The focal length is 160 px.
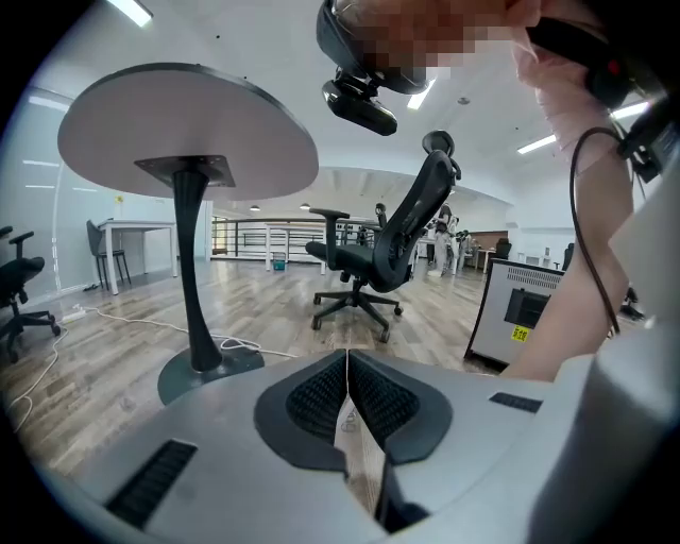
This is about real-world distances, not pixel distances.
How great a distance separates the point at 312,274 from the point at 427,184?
197.2 centimetres

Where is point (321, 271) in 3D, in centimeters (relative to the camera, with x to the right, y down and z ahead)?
(-32.7, 0.1, 235.1)

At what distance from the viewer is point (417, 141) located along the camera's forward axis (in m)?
2.78

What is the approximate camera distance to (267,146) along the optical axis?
27.8 centimetres

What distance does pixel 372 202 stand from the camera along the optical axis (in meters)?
4.39

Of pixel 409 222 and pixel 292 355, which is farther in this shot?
pixel 409 222

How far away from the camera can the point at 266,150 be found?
295mm

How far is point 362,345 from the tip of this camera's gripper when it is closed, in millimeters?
692

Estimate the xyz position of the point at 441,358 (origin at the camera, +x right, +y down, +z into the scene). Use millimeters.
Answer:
(449, 401, 615)

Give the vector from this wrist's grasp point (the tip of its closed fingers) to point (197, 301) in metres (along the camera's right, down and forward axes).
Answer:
(-0.471, 0.041, 0.289)

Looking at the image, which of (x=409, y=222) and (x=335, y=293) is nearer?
(x=409, y=222)

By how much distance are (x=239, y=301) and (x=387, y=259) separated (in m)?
1.13

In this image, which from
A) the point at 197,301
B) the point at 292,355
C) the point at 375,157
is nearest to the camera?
the point at 197,301

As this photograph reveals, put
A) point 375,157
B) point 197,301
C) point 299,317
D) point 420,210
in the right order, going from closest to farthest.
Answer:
point 197,301, point 420,210, point 299,317, point 375,157

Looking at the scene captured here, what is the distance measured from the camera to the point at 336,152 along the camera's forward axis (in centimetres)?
285.9

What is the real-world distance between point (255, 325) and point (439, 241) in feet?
9.88

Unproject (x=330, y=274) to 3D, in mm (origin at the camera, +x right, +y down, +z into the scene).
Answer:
(-189, 49, 2398)

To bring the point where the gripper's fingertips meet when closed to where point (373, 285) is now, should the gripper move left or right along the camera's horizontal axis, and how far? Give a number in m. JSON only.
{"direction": "right", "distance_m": 0.148}

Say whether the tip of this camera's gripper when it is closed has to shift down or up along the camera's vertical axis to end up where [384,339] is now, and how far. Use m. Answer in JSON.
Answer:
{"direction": "down", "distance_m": 0.288}

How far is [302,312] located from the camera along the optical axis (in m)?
1.04

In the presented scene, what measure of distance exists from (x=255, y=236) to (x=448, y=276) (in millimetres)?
4714

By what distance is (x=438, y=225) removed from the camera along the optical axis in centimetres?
255.9

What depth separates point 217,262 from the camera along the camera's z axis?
2801 millimetres

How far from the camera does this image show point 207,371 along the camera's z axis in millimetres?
387

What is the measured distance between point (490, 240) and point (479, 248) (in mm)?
411

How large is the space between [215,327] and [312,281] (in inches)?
49.83

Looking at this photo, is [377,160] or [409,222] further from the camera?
[377,160]
